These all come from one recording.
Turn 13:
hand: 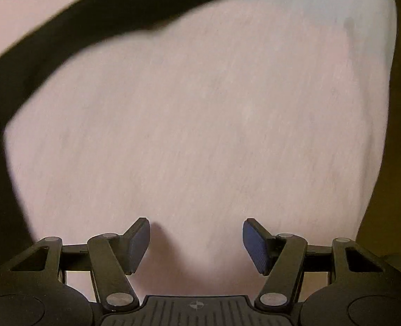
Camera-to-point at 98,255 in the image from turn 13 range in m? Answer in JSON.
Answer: {"estimate_m": 0.079}
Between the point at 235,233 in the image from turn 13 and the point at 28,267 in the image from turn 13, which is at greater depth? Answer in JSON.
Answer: {"estimate": "point at 235,233 in the image from turn 13"}
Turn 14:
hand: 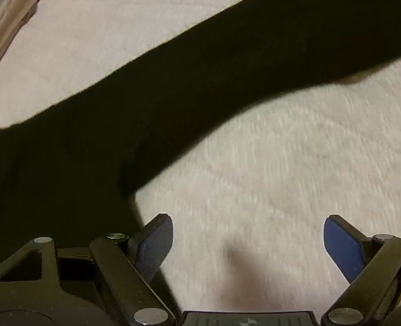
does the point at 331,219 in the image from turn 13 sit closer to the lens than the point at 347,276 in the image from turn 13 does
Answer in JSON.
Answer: {"estimate": false}
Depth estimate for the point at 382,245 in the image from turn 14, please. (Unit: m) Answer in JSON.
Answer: {"estimate_m": 0.089}
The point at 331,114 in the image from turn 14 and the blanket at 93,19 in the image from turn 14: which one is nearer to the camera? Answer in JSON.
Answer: {"estimate": "point at 331,114 in the image from turn 14"}
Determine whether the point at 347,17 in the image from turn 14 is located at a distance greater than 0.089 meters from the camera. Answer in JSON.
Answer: {"estimate": true}
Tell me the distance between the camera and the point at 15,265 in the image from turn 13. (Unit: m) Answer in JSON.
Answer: {"estimate_m": 0.065}
